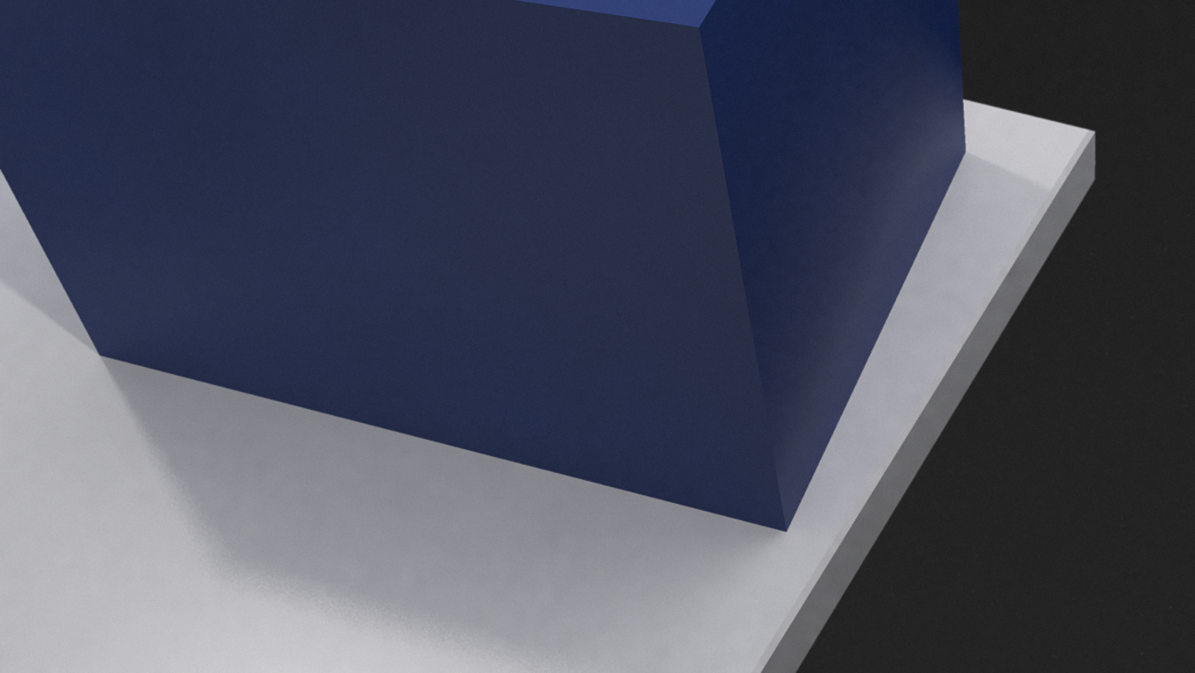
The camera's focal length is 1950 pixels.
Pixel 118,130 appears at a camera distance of 67 cm.
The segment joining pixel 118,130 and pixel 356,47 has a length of 13 cm.
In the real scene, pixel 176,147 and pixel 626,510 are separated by 20 cm, point to point.
